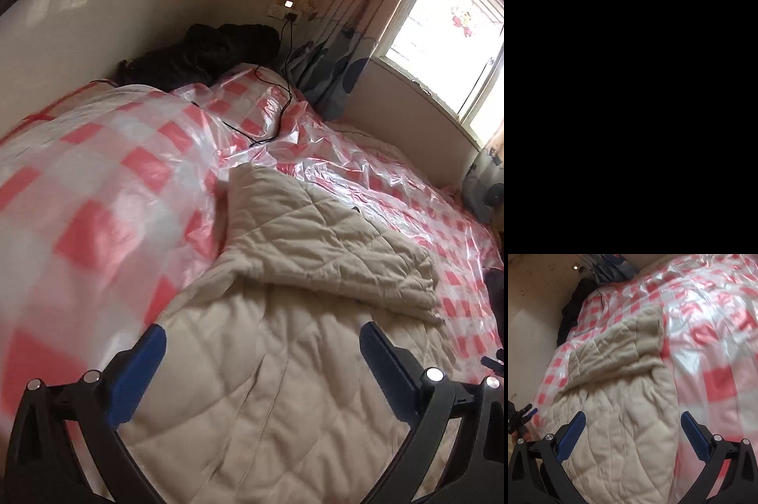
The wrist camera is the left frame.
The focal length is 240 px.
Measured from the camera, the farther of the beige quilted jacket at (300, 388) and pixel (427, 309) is pixel (427, 309).
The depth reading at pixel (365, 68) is 76.2 cm.
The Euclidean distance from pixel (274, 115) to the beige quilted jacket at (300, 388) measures 72.9 cm.
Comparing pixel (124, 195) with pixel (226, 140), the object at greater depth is pixel (226, 140).
